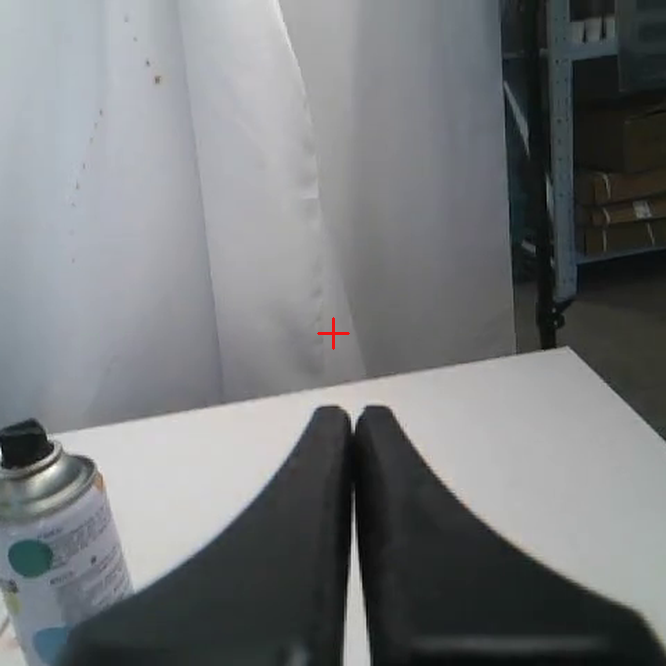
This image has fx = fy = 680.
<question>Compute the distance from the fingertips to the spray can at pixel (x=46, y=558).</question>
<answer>about 0.275 m</answer>
